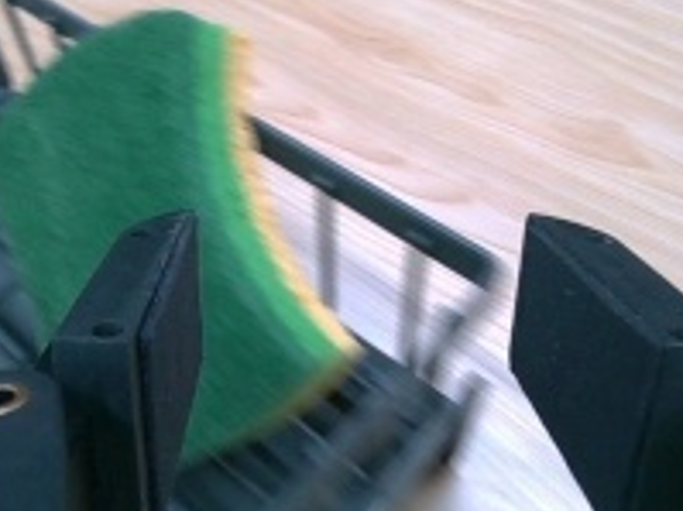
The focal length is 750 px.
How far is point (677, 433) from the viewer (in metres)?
0.079

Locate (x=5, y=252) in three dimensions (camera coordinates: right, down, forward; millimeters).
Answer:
(-112, -1, 240)

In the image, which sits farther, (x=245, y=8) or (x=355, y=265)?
(x=245, y=8)

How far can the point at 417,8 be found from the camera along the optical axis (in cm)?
38.8

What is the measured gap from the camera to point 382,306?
27.0cm

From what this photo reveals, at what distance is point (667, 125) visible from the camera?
0.330 m

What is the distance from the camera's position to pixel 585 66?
1.167 ft

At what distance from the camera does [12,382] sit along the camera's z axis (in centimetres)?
7.1

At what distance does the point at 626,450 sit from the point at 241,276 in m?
0.081

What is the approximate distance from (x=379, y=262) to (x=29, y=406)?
0.717ft

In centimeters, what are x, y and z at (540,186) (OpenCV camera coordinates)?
(8.0, -2.8, 30.7)

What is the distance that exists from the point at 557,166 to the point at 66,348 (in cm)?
27.2

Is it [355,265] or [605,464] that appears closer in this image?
[605,464]

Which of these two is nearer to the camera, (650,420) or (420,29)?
(650,420)

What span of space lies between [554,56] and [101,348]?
331 mm

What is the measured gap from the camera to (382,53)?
36.4 centimetres

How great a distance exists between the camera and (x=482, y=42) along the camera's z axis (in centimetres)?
36.8
